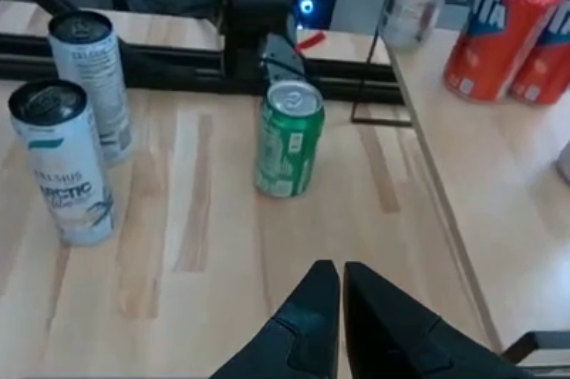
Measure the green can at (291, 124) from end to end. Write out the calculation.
Actual span ≈ 12.7 cm
Edge pixels: (281, 198), (297, 81)
Span in the image = sqrt((297 - 281)^2 + (198 - 81)^2) = 118 px
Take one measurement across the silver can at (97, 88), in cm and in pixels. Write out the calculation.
Actual span ≈ 15.8 cm
Edge pixels: (75, 12), (118, 162)
Span in the image = sqrt((118 - 75)^2 + (162 - 12)^2) = 156 px
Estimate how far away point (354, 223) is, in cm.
52.1
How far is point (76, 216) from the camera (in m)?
0.41
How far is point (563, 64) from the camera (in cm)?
42.7
